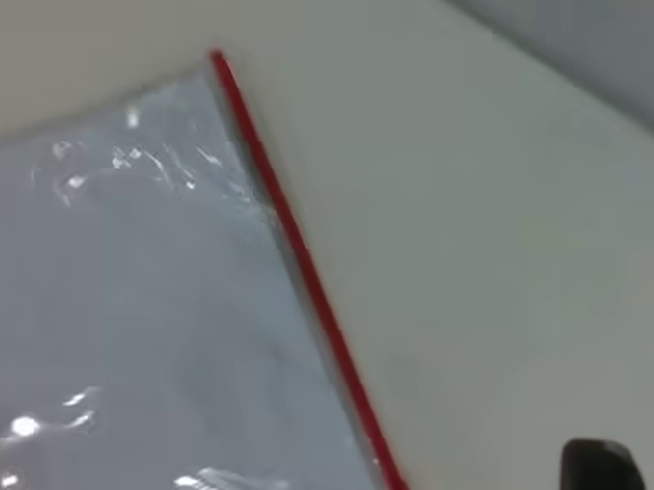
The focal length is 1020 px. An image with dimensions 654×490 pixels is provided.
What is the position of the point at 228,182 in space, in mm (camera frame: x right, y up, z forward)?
(-66, 42, 691)

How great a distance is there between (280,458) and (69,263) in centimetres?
18.3

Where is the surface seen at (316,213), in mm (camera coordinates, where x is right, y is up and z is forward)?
(-7, 21, 687)

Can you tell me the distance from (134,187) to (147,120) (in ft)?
0.164

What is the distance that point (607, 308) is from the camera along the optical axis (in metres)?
0.675

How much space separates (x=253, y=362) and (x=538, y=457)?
18.9cm

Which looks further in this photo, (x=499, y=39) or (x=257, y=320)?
(x=499, y=39)

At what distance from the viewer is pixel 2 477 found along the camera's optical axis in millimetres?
623

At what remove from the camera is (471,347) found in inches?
26.06

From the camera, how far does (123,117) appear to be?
70.3cm

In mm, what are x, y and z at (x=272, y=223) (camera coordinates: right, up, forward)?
(-36, 15, 684)

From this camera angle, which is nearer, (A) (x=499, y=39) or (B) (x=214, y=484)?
(B) (x=214, y=484)

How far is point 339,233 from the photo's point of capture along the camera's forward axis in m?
0.683

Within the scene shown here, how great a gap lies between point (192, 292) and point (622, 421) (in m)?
0.288

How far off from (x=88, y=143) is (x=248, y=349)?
17.7 centimetres

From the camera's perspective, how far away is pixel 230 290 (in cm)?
66.6

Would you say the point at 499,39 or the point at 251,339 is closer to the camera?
the point at 251,339

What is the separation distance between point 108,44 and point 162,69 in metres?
0.041

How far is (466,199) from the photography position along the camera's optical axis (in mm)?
696

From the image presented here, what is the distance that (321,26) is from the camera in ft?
2.414

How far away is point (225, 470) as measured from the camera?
629 millimetres
